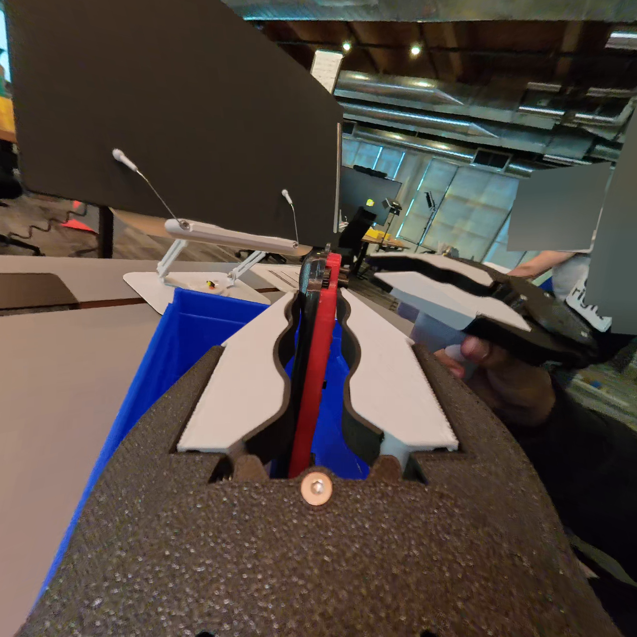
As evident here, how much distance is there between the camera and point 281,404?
0.073 meters

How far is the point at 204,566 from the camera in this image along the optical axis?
42mm

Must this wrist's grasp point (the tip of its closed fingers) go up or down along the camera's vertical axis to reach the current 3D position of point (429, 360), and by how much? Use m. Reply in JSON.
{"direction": "down", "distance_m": 0.028}

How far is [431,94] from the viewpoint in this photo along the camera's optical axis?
13.224 feet

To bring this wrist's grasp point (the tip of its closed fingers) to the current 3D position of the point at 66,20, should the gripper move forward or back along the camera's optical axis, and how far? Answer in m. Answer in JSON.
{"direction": "forward", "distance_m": 0.101}

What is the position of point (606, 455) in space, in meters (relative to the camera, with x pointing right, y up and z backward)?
(0.270, -0.128, -0.250)

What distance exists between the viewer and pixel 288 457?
0.138 meters

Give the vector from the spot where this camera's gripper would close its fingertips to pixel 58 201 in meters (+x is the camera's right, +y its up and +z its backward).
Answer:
(-2.759, 1.231, -2.684)

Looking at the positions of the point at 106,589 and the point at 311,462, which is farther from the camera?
the point at 311,462

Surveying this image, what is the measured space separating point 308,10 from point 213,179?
3857 mm

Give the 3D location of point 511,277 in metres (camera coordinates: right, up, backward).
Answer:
(0.156, 0.033, -0.216)

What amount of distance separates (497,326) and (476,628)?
0.150m

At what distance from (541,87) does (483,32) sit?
99.1cm

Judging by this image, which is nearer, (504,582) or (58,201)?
(504,582)

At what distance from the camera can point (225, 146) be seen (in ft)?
1.238

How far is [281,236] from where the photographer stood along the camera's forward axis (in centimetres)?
46.7

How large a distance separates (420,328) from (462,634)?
0.534 ft

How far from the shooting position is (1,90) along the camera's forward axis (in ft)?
6.118

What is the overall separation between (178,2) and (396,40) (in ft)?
15.881

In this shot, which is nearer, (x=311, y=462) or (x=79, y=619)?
(x=79, y=619)

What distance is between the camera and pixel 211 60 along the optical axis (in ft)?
1.152

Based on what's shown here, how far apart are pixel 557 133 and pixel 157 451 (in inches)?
227.70

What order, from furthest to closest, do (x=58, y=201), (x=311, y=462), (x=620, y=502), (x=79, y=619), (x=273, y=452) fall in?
(x=58, y=201) > (x=620, y=502) > (x=311, y=462) > (x=273, y=452) > (x=79, y=619)

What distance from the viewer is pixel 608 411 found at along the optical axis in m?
2.922

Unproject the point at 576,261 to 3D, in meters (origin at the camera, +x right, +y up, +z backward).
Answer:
(1.541, 0.338, -1.599)

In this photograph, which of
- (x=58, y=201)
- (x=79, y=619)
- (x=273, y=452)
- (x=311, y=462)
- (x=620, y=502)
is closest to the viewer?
(x=79, y=619)

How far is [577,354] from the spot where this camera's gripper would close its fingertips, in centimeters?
16.4
